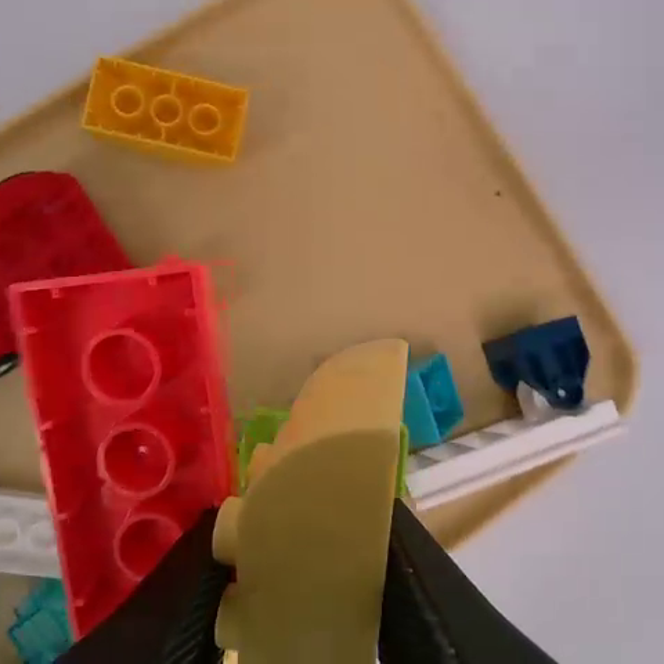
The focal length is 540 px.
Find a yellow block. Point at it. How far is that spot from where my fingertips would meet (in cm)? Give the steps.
Where the fingertips would meet: pixel (303, 533), depth ≈ 9.5 cm
Yellow block: pixel (166, 108), depth ≈ 23.6 cm
Ahead = object depth − fingertip depth = 23.6 − 9.5 = 14.1 cm
Right of the fingertips ≈ -5.9 cm
Down from the fingertips ≈ -13.5 cm
Total distance = √(ahead² + right² + down²) = √(14.1² + (-5.9)² + (-13.5)²) = 20.4 cm
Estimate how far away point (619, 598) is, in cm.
27.4
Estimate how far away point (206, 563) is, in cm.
7.7
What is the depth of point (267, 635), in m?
0.08
